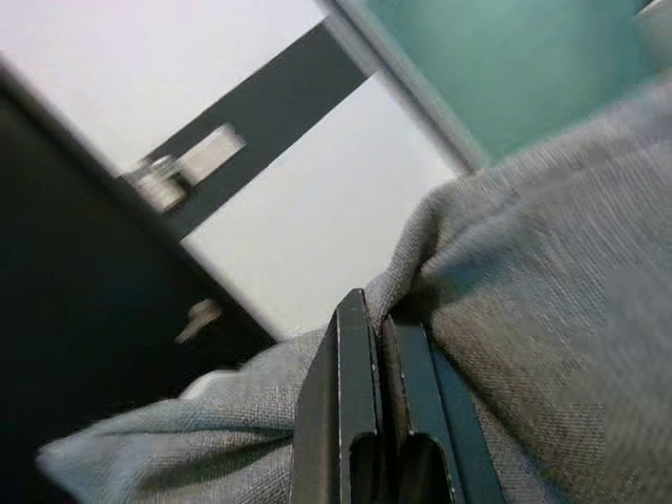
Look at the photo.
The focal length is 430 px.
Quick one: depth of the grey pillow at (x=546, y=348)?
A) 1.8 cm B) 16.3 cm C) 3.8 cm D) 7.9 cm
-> D) 7.9 cm
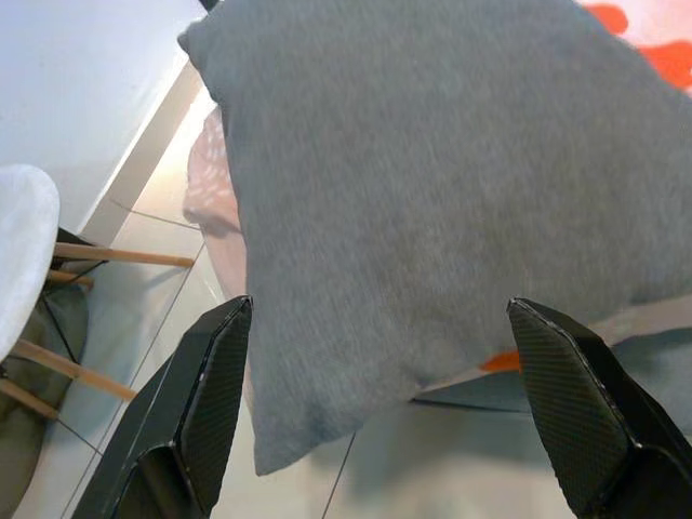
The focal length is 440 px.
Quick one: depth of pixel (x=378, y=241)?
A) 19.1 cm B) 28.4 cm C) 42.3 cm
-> A) 19.1 cm
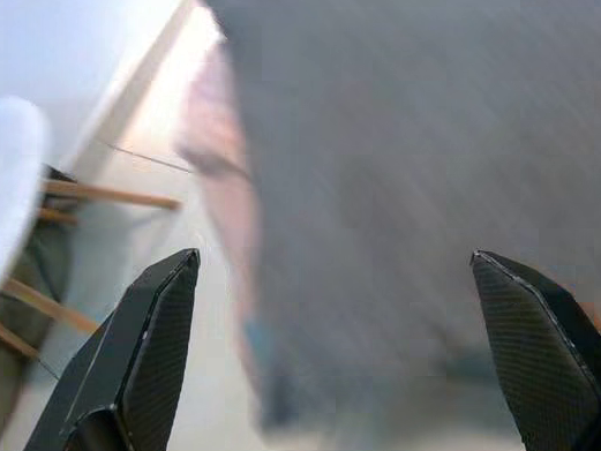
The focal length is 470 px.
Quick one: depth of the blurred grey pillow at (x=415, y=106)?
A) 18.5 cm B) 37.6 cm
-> A) 18.5 cm
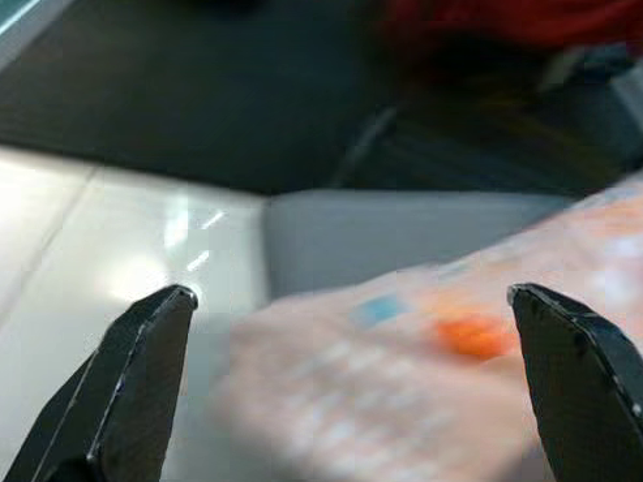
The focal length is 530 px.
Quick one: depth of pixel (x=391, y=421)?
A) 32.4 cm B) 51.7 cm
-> A) 32.4 cm
